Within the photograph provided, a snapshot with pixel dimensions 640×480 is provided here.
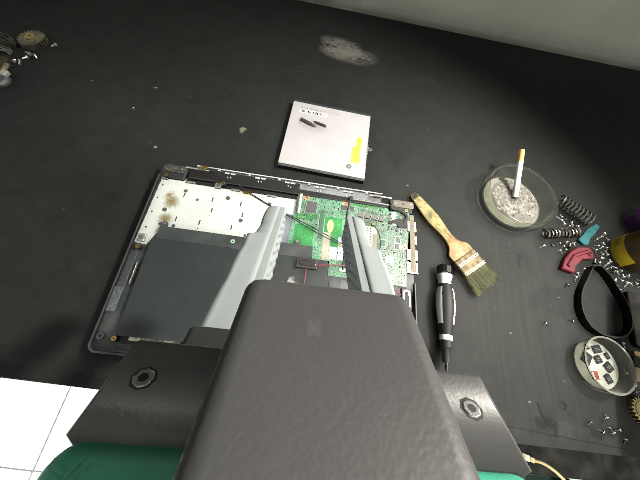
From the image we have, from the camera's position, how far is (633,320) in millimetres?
353

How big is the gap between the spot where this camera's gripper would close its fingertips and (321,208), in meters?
0.197

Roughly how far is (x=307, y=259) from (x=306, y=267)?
0.39 inches

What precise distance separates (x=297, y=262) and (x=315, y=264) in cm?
2.2

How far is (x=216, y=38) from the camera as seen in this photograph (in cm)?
48.7

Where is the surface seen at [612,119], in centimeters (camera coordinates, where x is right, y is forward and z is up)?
(57.6, 52.9, 23.7)

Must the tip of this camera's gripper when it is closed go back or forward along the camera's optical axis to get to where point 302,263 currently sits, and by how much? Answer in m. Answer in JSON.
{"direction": "forward", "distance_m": 0.152}

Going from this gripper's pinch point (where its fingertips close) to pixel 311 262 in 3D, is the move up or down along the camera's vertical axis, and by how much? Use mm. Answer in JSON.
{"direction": "down", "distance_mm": 37}

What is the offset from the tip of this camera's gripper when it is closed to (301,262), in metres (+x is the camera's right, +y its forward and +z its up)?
(-0.019, 0.152, -0.037)

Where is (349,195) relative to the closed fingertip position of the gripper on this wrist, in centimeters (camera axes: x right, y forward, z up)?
(4.5, 21.1, 5.3)

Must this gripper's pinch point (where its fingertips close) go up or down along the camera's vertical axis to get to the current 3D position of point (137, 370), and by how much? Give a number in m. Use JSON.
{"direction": "down", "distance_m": 0.036}

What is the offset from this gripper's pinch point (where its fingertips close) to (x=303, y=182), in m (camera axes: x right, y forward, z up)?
(-0.020, 0.208, 0.070)

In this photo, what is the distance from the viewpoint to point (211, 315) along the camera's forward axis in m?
0.081

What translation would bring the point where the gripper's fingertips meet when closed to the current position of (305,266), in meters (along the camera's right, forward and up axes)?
(-0.014, 0.152, -0.042)

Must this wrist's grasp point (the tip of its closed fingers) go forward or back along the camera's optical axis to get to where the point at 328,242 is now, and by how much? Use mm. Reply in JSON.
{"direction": "forward", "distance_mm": 175}

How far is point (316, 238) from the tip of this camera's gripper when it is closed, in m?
0.177

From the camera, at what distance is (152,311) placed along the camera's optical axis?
28.6 centimetres

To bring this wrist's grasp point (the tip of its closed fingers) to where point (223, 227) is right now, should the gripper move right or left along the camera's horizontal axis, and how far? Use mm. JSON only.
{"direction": "left", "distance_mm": 118}

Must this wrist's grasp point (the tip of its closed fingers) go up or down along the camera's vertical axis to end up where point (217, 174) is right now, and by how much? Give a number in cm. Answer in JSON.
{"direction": "up", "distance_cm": 8.0}
